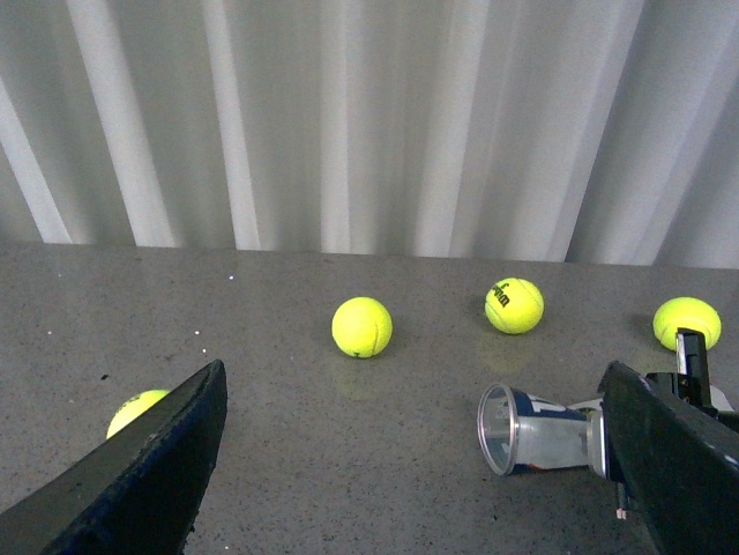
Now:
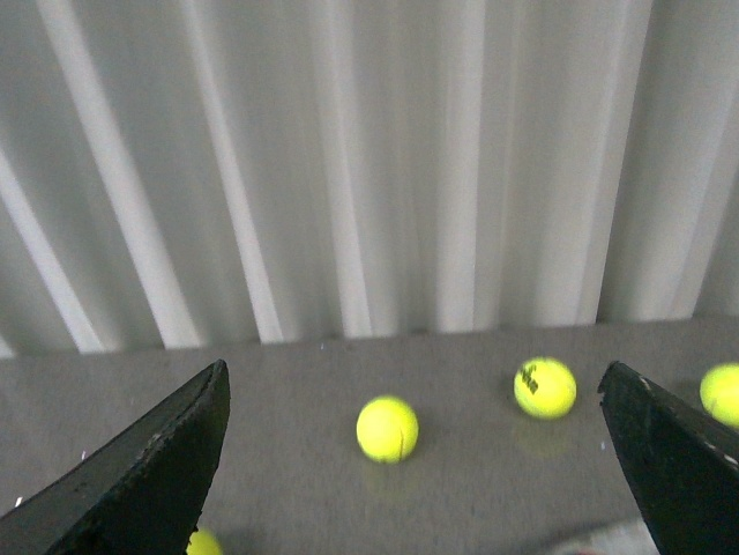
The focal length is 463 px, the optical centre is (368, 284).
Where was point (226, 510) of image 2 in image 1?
hidden
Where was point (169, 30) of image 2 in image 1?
out of view
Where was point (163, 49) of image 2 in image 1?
out of view
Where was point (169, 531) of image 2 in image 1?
on the gripper
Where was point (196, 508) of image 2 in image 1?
on the gripper
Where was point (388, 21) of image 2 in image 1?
out of view
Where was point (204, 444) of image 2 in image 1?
on the gripper
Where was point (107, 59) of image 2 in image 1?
out of view
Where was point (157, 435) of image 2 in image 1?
on the gripper
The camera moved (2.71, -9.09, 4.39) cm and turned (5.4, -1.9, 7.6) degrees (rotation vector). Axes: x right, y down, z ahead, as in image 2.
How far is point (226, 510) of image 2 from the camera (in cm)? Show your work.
Match in image 1: hidden, so can't triangulate
Depth ≈ 47.5 cm
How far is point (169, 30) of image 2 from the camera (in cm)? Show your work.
Match in image 1: out of view, so can't triangulate
Depth ≈ 51.2 cm
